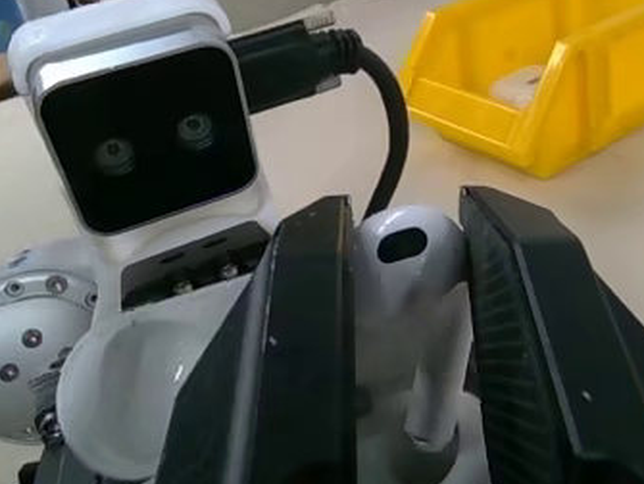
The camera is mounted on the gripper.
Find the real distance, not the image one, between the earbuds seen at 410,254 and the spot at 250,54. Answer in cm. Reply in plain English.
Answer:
Roughly 9.4 cm in a straight line.
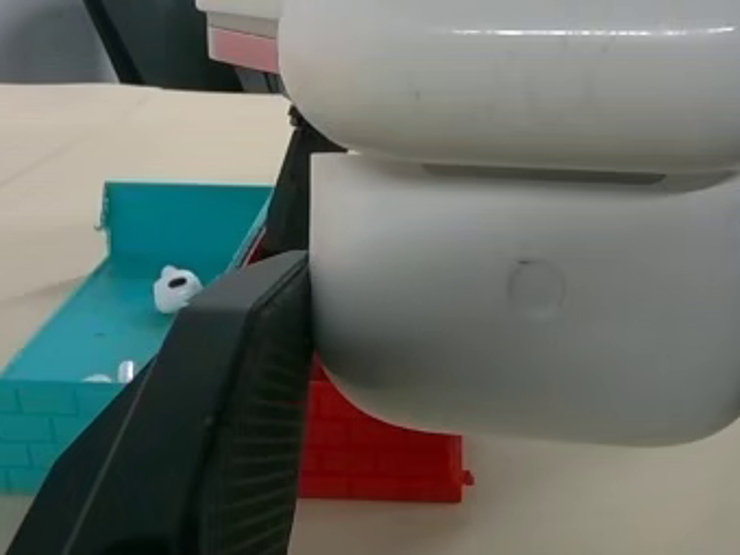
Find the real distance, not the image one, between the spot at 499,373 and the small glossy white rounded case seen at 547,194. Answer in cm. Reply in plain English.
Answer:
Roughly 1.9 cm in a straight line.
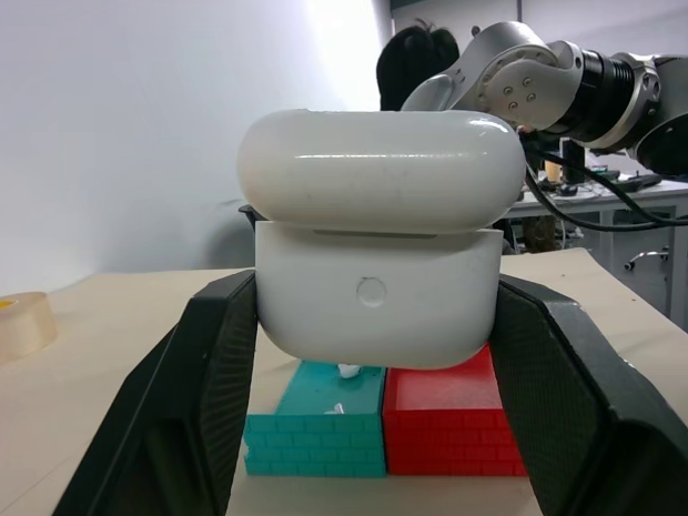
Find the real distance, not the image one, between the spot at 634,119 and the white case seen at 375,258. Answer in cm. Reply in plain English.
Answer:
Roughly 27.1 cm in a straight line.
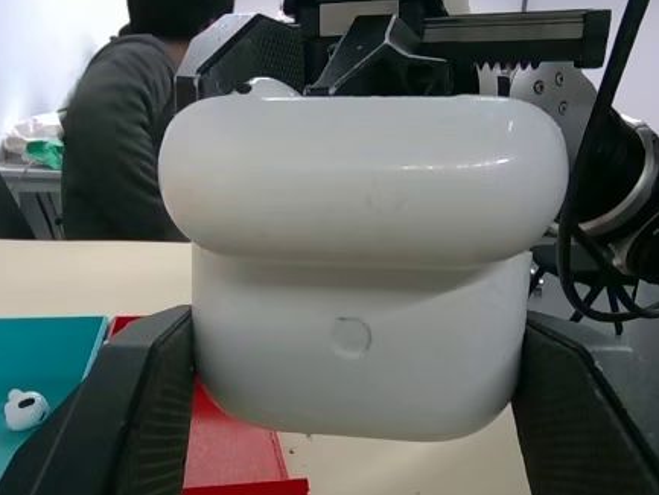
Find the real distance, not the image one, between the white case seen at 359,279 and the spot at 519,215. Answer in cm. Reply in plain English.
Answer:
Roughly 2.3 cm in a straight line.
